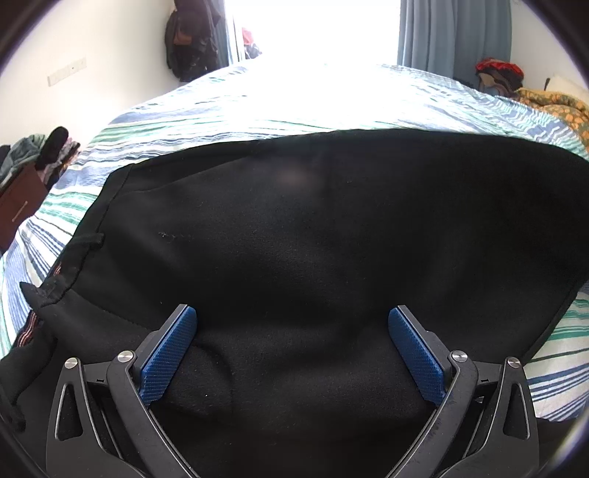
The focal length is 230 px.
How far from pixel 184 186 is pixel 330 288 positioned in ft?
0.43

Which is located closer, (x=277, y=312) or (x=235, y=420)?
(x=235, y=420)

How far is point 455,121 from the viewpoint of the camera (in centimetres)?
29.1

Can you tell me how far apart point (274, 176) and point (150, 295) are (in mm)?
113

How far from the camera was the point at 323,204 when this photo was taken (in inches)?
5.36

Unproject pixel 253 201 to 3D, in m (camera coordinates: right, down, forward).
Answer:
(-0.024, -0.027, 0.141)

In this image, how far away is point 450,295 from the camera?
0.327 feet

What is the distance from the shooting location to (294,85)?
383 mm

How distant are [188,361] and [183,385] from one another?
13 mm

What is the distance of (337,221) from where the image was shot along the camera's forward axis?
129 mm

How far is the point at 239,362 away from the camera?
8.9 cm

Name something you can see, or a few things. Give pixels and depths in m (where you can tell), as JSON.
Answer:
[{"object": "striped bed cover", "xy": [257, 107], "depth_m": 0.276}, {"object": "black pants", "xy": [313, 228], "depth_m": 0.127}, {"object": "bright window", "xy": [313, 29]}]

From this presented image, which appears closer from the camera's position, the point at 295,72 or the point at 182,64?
the point at 295,72

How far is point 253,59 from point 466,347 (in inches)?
47.93

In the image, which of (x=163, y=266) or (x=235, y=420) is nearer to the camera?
(x=235, y=420)

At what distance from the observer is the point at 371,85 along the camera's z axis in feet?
1.41

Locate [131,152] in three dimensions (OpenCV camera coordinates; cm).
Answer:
(-21.3, -12.0, 22.8)

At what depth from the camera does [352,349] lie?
93mm
